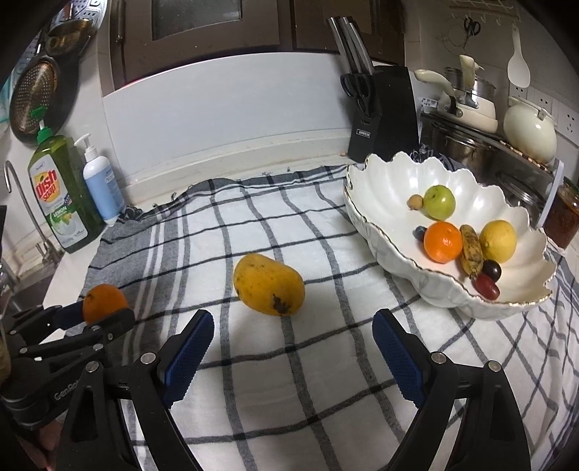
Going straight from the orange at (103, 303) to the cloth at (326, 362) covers 18.0 centimetres.
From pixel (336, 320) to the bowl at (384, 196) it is 19.2 centimetres.
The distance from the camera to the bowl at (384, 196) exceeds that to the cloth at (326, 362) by 13.2 centimetres.
